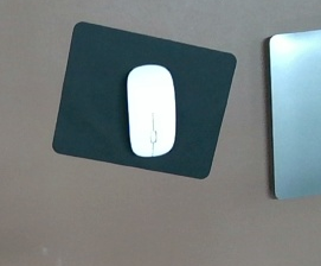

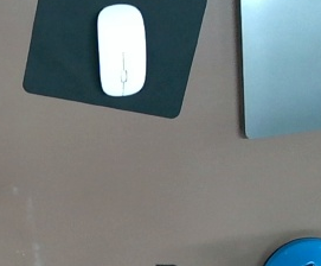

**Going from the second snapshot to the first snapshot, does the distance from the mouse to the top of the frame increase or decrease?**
Increase.

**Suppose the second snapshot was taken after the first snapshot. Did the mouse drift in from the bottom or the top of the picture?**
The bottom.

